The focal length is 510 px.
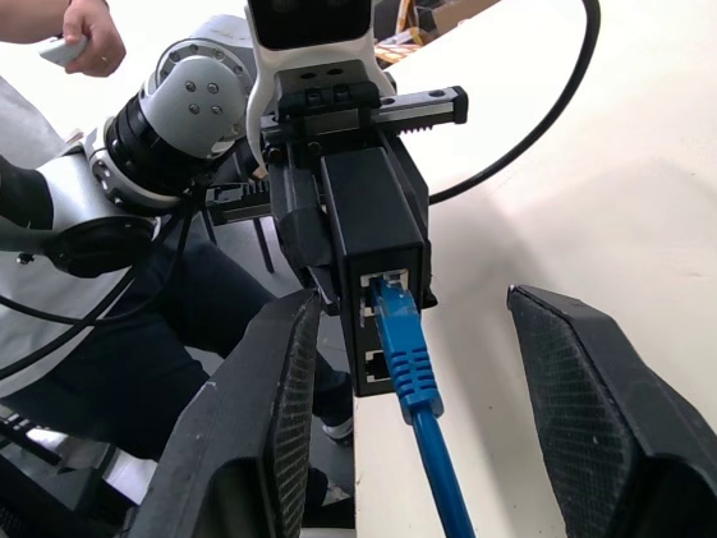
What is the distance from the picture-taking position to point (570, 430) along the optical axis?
73 mm

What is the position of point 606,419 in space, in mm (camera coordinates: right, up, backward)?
(31, -19, -63)

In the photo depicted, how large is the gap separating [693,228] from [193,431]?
0.250 metres

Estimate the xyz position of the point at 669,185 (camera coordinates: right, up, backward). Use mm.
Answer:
(164, 44, -261)

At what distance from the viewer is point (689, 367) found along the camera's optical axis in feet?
0.628

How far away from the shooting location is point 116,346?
63.3 cm

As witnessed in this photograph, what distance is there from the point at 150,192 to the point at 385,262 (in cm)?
21.9

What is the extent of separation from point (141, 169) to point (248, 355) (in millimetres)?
241

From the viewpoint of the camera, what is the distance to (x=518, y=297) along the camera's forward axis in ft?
0.321

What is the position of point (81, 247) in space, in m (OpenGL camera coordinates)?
(-0.163, 0.013, -0.297)

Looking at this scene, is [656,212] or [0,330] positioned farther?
[0,330]

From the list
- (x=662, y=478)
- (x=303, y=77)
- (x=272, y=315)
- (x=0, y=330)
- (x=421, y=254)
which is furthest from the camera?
(x=0, y=330)

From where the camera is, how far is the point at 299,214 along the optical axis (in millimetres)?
137

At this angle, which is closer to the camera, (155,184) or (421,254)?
(421,254)

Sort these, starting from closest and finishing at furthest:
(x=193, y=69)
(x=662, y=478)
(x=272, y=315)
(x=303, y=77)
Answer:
(x=662, y=478)
(x=272, y=315)
(x=303, y=77)
(x=193, y=69)

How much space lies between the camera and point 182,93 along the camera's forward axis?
244mm

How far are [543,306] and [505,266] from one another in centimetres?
20.5

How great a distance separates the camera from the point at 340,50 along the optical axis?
0.164 meters

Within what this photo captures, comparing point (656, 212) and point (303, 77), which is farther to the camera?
point (656, 212)

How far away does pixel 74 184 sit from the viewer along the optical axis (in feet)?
0.951

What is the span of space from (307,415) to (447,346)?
0.637 ft

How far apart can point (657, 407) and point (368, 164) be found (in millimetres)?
98

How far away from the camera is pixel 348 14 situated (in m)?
0.152
